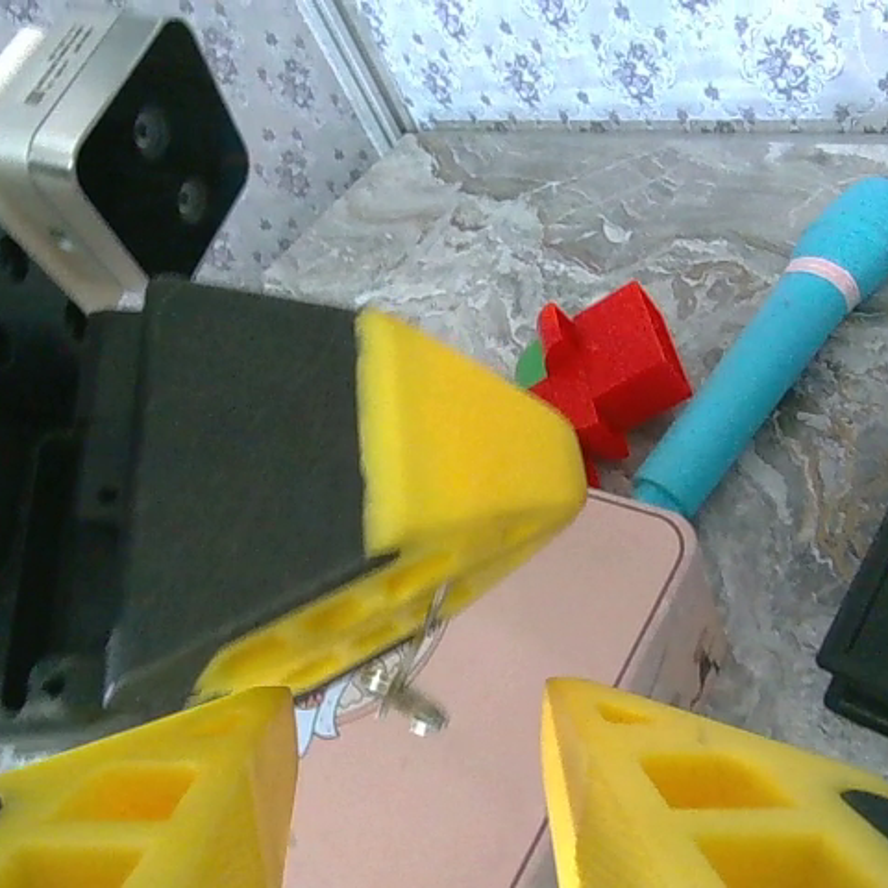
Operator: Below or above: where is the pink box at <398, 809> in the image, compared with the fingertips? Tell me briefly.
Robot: In the image, the pink box at <398, 809> is below the fingertips.
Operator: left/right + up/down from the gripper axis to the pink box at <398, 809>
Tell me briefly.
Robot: Go 5 millimetres to the left and 129 millimetres down.
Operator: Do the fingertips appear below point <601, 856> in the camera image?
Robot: No.
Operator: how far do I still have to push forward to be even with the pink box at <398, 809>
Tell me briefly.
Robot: Looks like 87 millimetres.
